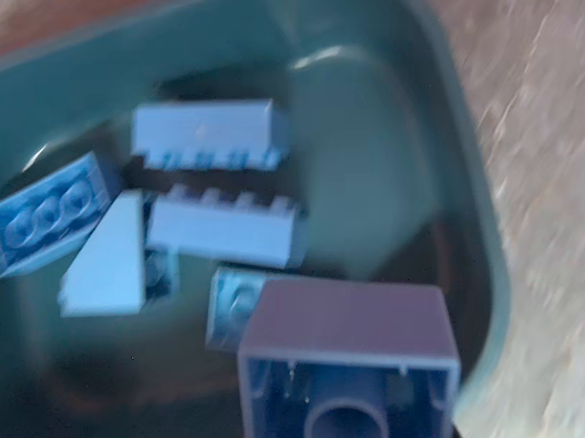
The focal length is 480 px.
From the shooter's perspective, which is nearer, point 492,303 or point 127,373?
point 492,303

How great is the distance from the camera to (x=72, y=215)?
0.802ft

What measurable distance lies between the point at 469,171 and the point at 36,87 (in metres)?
0.18

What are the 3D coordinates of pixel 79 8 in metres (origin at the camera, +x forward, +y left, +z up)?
(0.269, 0.115, 0.109)

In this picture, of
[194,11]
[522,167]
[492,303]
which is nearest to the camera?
[492,303]

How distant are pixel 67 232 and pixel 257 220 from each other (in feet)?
0.34

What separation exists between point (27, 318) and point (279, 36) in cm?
18.7

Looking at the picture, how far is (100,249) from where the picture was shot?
8.88 inches

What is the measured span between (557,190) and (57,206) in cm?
23.4

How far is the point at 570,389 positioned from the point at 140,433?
0.19 m

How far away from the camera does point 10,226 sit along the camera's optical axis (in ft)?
0.82

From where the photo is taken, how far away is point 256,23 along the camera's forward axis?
19.9 cm

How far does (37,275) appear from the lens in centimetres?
26.8

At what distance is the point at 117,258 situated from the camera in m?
0.22

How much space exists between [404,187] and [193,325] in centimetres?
12.2

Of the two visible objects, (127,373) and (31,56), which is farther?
(127,373)

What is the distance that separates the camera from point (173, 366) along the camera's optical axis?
251 mm

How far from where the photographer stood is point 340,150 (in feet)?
0.74

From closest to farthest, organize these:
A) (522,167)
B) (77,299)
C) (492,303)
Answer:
(492,303), (522,167), (77,299)

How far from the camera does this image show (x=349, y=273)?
0.743ft

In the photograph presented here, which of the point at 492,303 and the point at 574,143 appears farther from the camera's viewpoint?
the point at 574,143

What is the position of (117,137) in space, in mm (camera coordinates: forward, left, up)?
(257, 89, 41)

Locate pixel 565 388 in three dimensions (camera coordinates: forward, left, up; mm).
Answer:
(206, -120, -69)
